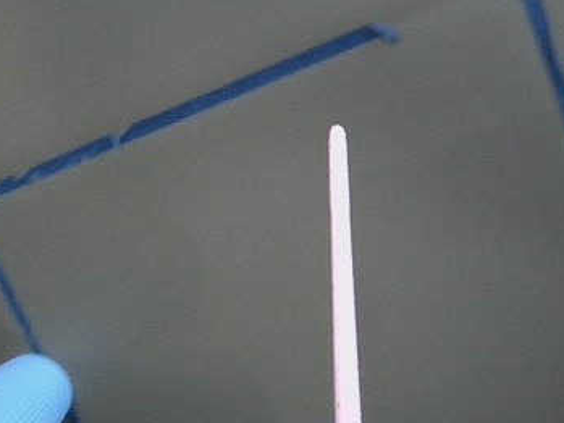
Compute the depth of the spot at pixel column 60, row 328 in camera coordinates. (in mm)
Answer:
532 mm
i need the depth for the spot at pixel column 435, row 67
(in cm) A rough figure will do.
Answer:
44 cm
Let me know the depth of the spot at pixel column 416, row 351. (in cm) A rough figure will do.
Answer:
49 cm
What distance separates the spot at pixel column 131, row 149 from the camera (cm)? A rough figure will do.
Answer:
49 cm
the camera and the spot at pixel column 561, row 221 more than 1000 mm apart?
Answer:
No
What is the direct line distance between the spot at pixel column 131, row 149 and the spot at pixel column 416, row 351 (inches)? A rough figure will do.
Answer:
9 in
